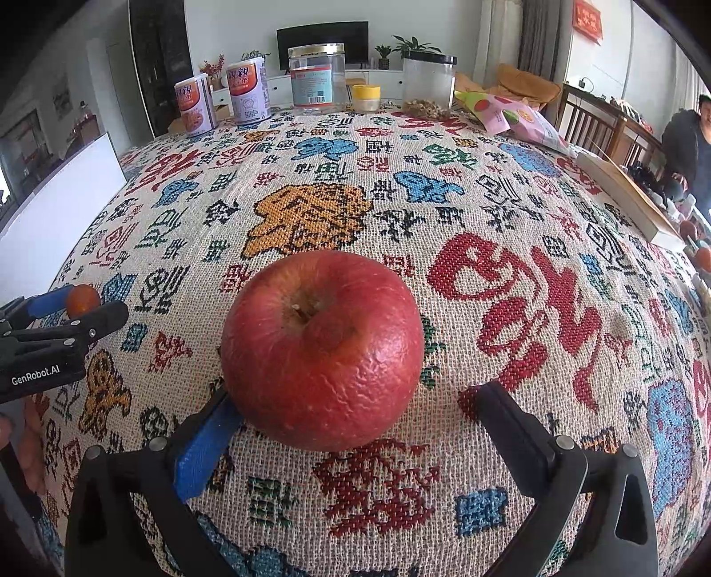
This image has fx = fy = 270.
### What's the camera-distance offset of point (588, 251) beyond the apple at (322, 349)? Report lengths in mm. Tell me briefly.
The gap is 95 mm.

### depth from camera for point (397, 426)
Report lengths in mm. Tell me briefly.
Looks like 102 mm.

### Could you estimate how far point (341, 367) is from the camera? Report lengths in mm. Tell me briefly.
It's about 69 mm away.

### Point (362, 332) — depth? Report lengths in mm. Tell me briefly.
Close to 73 mm.

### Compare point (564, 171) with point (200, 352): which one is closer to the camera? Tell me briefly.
Point (200, 352).

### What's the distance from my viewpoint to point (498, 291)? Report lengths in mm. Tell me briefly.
143 mm or so.

